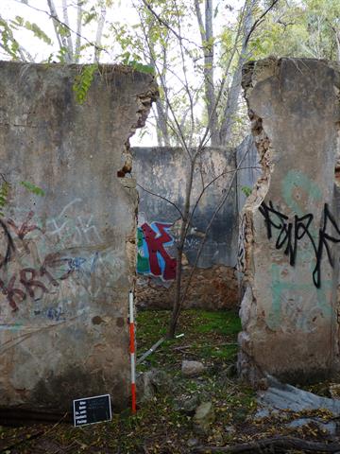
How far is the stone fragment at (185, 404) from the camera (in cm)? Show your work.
Opposite edges: (173, 401), (200, 401)
Actual size: about 23.3 cm
Apparent size = 200 - 173 = 27 px
Focal length: about 380 px
Depth = focal length * actual size / apparent size = 380 * 23.3 / 27 = 327.9 cm
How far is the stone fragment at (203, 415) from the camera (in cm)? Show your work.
Opposite edges: (209, 401), (198, 433)
Actual size: about 27.9 cm
Apparent size = sqrt((209 - 198)^2 + (433 - 401)^2) = 34 px
Depth = focal length * actual size / apparent size = 380 * 27.9 / 34 = 311.8 cm
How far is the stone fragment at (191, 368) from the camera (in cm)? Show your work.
Opposite edges: (181, 367), (205, 368)
Actual size: about 26.4 cm
Apparent size = sqrt((205 - 181)^2 + (368 - 367)^2) = 24 px
Depth = focal length * actual size / apparent size = 380 * 26.4 / 24 = 418.0 cm
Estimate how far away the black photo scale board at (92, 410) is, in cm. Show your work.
Opposite edges: (73, 413), (111, 407)
Actual size: about 33.2 cm
Apparent size = sqrt((111 - 73)^2 + (413 - 407)^2) = 38 px
Depth = focal length * actual size / apparent size = 380 * 33.2 / 38 = 332.0 cm
